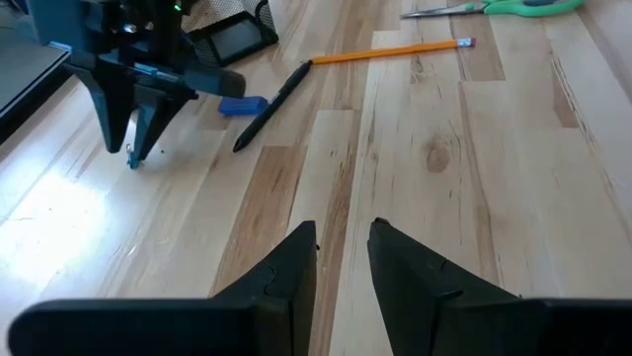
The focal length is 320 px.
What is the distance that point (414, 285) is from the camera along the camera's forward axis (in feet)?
0.231

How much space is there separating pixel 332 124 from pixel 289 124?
0.134ft

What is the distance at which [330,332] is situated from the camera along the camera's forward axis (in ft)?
0.618

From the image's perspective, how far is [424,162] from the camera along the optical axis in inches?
9.94

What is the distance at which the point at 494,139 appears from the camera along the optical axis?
255 millimetres

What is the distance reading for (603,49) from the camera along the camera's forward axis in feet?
0.980

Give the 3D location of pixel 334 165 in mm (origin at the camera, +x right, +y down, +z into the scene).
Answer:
(13, -13, 265)

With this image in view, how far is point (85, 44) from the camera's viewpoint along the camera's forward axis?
0.222 metres

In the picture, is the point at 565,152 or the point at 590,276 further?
the point at 565,152

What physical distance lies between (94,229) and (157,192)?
5.7 cm

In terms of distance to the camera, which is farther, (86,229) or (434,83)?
(434,83)

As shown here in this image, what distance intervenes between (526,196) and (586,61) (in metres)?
0.174

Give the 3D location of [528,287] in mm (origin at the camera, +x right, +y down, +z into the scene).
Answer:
(124, 62, 186)

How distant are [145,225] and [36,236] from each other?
100 mm

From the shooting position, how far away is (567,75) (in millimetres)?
286

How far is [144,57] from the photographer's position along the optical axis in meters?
0.251

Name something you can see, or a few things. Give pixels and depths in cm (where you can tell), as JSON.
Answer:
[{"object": "black mesh organizer", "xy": [232, 40]}, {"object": "dark pen", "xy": [272, 107], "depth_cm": 31.5}, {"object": "purple-blue marker", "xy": [242, 105], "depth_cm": 32.1}]

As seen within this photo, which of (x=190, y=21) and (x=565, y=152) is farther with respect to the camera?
(x=190, y=21)
